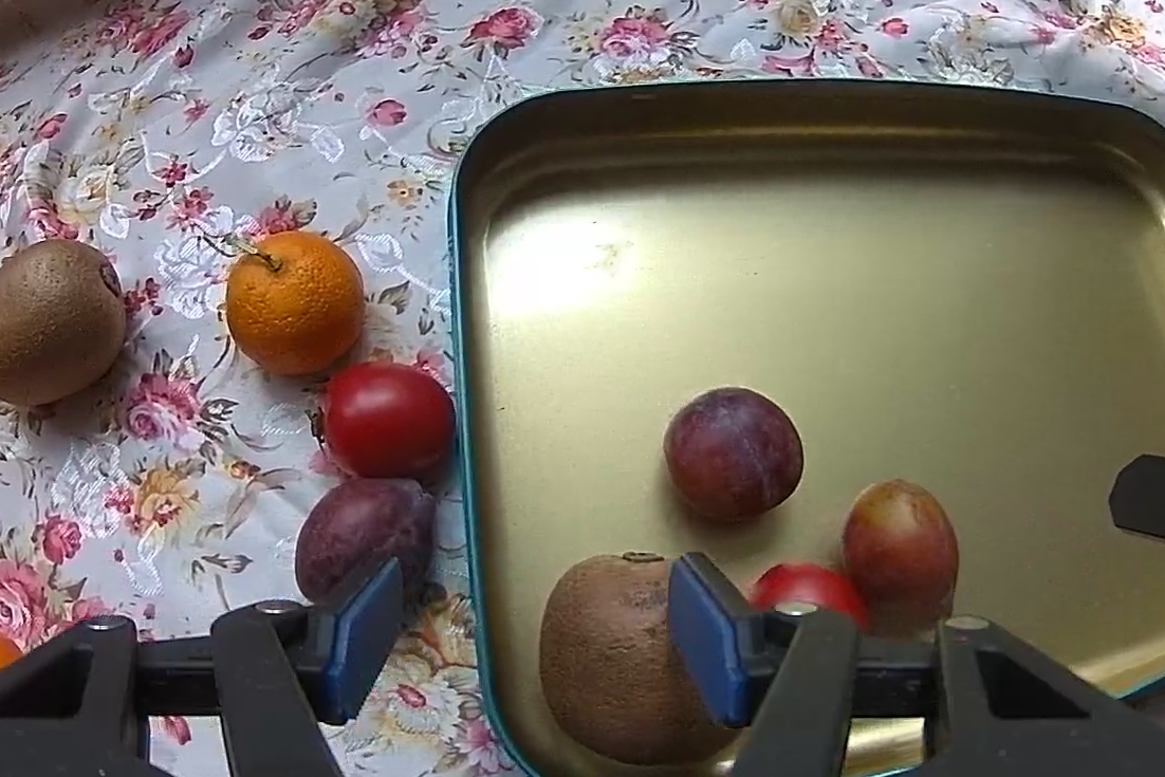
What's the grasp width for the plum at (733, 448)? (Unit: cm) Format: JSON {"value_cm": 3.6}
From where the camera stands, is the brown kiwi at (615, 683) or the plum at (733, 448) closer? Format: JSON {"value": "brown kiwi"}
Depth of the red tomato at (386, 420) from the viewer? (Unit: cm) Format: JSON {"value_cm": 20.7}
